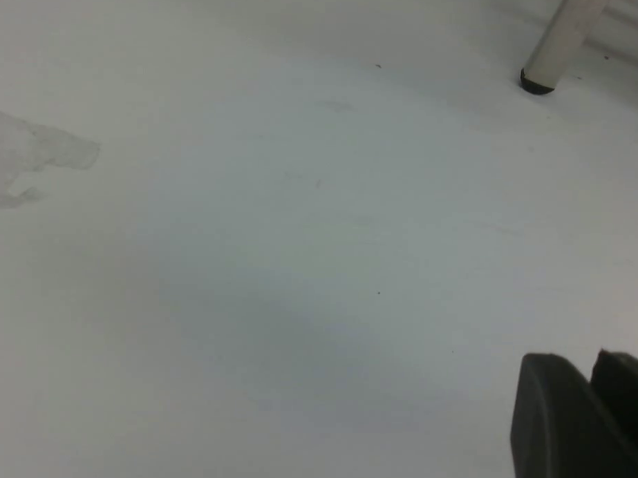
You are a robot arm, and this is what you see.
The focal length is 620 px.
Looking through the camera, the spot at x=405, y=282 is about 27.3 cm away.
Looking through the camera, the spot at x=547, y=212 is about 32.9 cm away.
Looking through the camera, the spot at x=365, y=342 is about 24.8 cm away.
Looking through the camera, the spot at x=619, y=56 is about 46.2 cm away.
Looking through the camera, the spot at x=444, y=213 is about 30.8 cm away.
